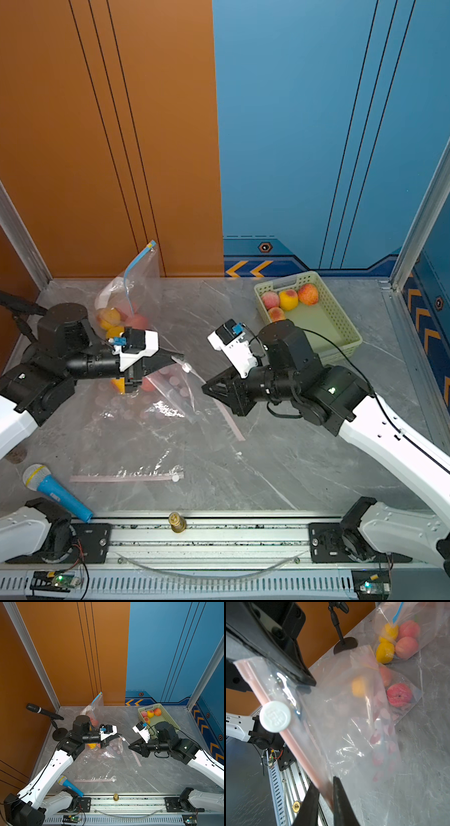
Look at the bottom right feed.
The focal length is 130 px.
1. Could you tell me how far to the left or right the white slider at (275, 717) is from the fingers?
1.0 inches left.
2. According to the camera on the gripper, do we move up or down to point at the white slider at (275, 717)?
Up.
